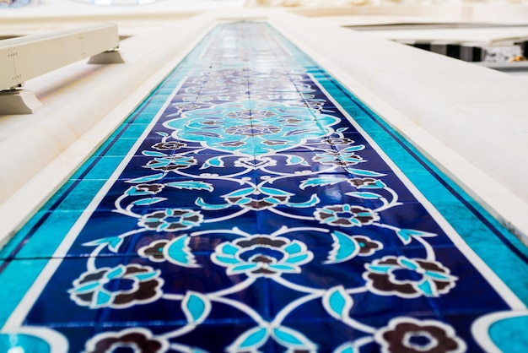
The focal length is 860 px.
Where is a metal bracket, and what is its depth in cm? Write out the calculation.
Position in the image: (107, 57)
Endpoints: (88, 60), (121, 56)
Size in pixels = √((121 − 88)² + (60 − 56)²) = 33 px
Physical size ≈ 11.0 cm
Distance = focal length × physical size / size in pixels = 860 × 11.0 / 33 = 286.7 cm
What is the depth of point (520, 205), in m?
1.45
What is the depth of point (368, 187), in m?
1.56
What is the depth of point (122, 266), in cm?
131.5
